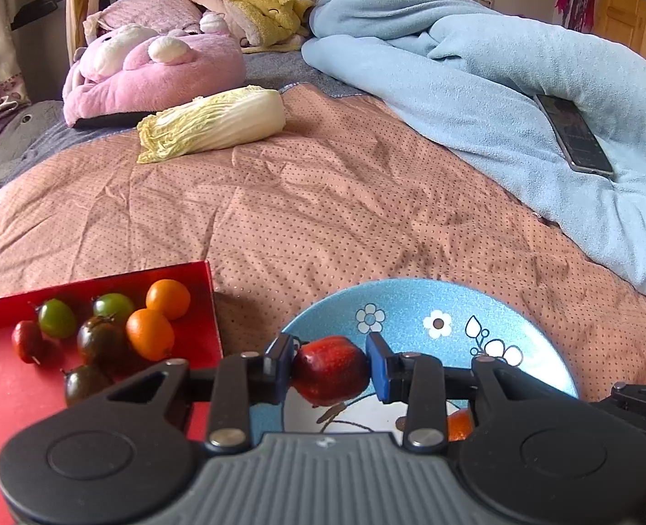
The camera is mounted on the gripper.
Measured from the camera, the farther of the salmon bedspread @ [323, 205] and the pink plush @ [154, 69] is the pink plush.
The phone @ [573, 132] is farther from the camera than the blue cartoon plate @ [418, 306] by 0.103 m.
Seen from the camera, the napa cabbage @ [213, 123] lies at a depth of 0.390 m.
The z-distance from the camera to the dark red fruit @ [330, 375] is 0.127 m.
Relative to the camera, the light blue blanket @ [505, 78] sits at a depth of 0.410 m.
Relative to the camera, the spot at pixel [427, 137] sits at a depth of 0.431 m.
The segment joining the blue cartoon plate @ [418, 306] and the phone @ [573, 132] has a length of 0.357 m.
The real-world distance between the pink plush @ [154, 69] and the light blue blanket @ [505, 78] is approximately 0.550 m.
